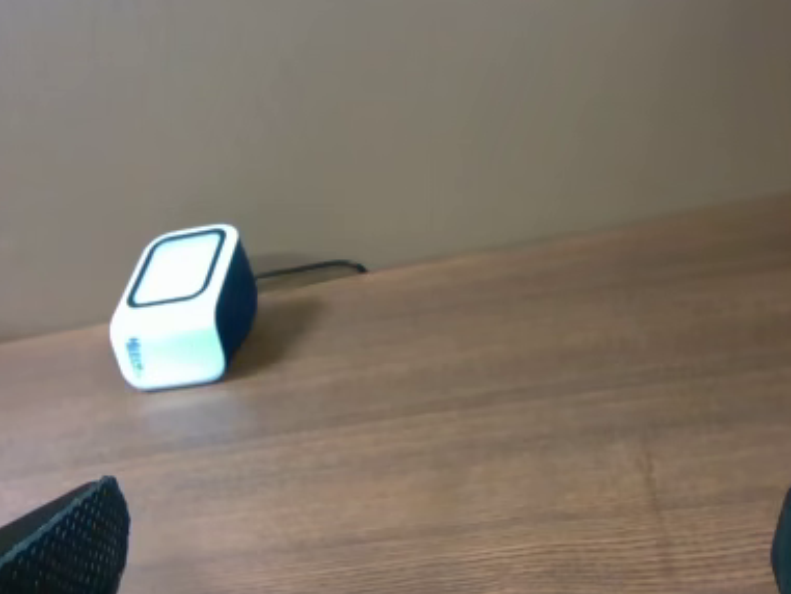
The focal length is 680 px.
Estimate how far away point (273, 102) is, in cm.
58.4
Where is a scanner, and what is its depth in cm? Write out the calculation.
Location: (179, 308)
Edges: (113, 315), (256, 299)
Apparent span = sqrt((256 - 113)^2 + (315 - 299)^2) = 144 px
Physical span ≈ 11.0 cm
Depth = focal length * physical span / apparent span = 680 * 11.0 / 144 = 51.9 cm
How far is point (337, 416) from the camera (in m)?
0.449
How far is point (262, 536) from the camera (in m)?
0.361
